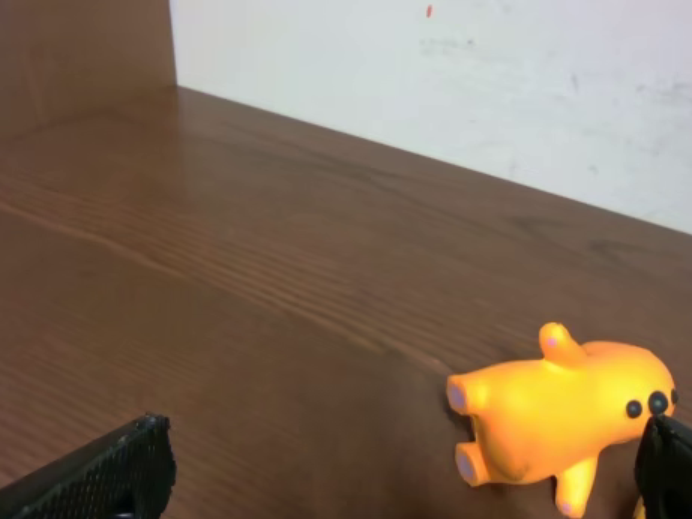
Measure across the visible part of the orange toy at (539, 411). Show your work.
True span ≈ 10.6 cm
Edges: (447, 381), (629, 440)
Span in the image = sqrt((629 - 447)^2 + (440 - 381)^2) = 191 px
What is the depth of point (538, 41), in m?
0.523
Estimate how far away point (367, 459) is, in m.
0.273
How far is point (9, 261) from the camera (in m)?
0.358
